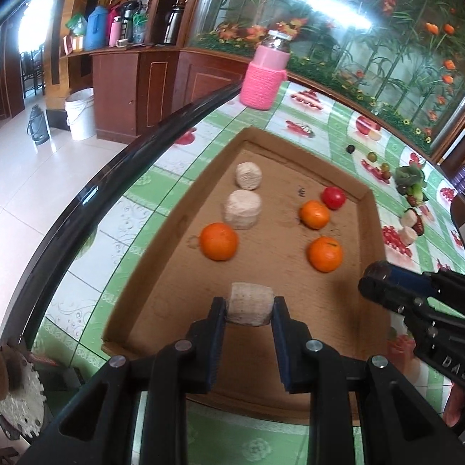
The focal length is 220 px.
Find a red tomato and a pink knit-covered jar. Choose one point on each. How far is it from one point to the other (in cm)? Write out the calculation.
Red tomato: at (333, 197), depth ≈ 25.6 cm
Pink knit-covered jar: at (264, 76), depth ≈ 33.4 cm
Offset across the image ≈ 27.9 cm
Depth offset = 33.4 − 25.6 = 7.8 cm
Total distance = √(offset across the image² + depth offset²) = √(27.9² + 7.8²) = 29.0 cm
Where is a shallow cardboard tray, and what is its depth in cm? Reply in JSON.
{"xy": [370, 229], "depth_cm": 24.9}
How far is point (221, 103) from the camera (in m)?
0.369
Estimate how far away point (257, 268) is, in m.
0.193
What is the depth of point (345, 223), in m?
0.267
